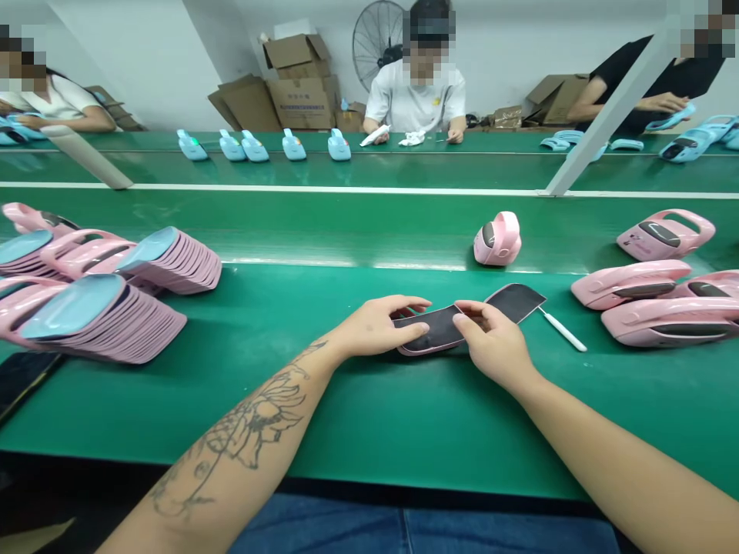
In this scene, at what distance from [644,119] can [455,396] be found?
1.664 metres

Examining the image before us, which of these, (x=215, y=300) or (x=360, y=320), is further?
(x=215, y=300)

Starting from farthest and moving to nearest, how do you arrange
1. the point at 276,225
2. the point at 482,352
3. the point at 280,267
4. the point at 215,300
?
the point at 276,225 → the point at 280,267 → the point at 215,300 → the point at 482,352

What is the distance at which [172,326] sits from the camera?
1.296ft

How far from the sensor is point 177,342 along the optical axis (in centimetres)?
40.4

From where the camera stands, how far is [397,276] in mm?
465

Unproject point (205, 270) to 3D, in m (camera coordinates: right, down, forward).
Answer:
(-0.292, -0.016, 0.454)

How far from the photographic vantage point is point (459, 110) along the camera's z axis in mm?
1087

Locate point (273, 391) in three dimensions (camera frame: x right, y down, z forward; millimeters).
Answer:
(-102, 163, 266)

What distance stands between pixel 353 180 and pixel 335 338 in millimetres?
932

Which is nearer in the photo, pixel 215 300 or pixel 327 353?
pixel 327 353

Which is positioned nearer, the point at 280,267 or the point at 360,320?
the point at 360,320

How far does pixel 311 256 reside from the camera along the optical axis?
54.7 cm

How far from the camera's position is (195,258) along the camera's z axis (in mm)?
437

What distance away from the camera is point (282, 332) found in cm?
39.4

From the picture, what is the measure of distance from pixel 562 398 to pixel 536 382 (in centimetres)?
2.8

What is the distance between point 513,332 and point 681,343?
0.863 feet

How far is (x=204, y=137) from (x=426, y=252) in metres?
1.754

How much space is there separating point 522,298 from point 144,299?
0.572 meters

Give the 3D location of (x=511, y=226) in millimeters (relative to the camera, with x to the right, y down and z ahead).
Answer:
(249, -116, 406)

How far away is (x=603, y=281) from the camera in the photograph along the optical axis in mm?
339

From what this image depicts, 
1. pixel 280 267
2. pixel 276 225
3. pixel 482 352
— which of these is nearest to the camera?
pixel 482 352

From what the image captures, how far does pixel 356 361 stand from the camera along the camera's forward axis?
359 millimetres
